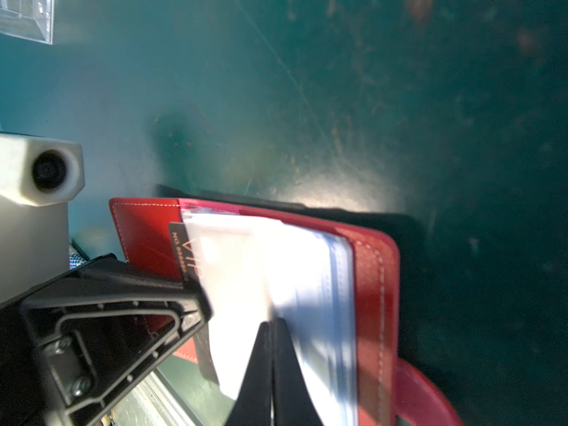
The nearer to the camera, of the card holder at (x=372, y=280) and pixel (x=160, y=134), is the card holder at (x=372, y=280).
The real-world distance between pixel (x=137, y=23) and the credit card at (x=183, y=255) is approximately 100 mm.
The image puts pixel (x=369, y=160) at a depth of 64 mm.
